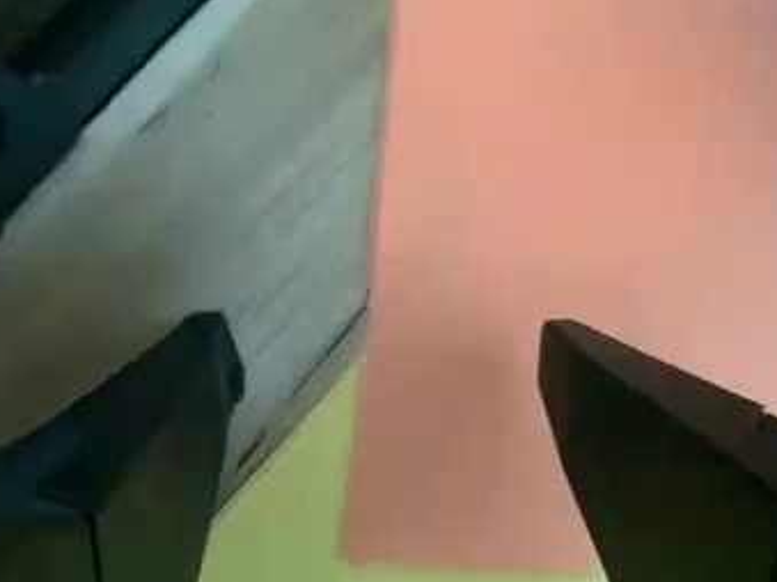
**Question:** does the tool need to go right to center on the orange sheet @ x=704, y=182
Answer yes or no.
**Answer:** yes

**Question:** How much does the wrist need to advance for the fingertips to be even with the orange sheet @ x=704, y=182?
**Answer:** ~0.041 m

